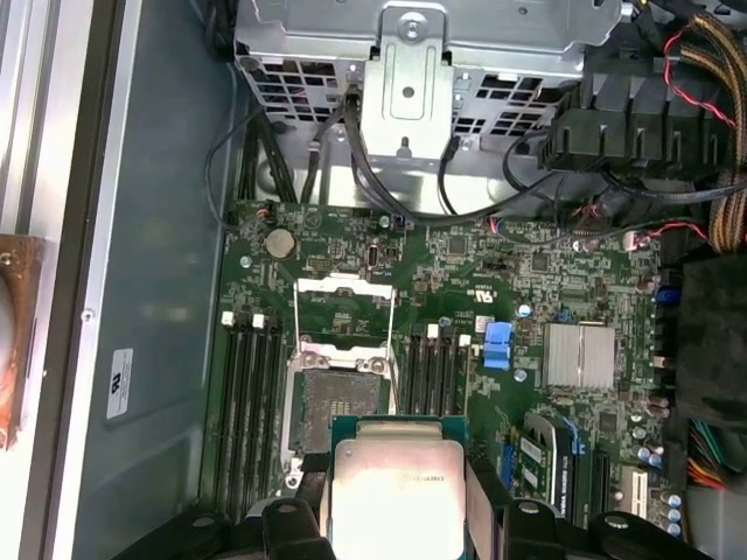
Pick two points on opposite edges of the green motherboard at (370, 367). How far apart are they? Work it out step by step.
Real size ≈ 29.9 cm
Edge pixels: (212, 358), (650, 385)
Apparent size = sqrt((650 - 212)^2 + (385 - 358)^2) = 439 px
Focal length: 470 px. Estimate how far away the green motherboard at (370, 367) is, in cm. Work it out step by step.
Distance from the camera = focal length * real size / apparent size = 470 * 29.9 / 439 = 32.0 cm
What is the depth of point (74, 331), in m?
0.170
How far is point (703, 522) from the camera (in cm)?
29.3
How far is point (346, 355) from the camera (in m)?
0.310
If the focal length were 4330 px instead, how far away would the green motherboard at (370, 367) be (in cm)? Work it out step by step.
Distance from the camera = focal length * real size / apparent size = 4330 * 29.9 / 439 = 294.9 cm
